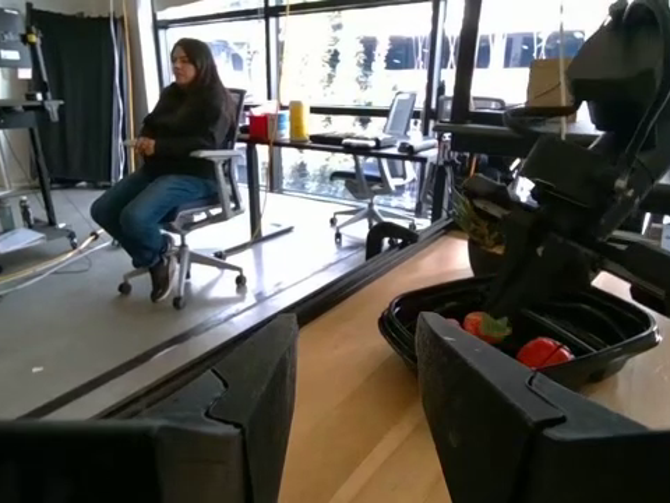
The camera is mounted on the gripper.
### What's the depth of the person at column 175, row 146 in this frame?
209.9 cm

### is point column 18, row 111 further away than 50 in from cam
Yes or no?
Yes

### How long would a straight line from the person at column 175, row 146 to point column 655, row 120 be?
207.1 cm

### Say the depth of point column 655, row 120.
31.7 cm

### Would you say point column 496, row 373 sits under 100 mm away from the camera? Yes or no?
Yes

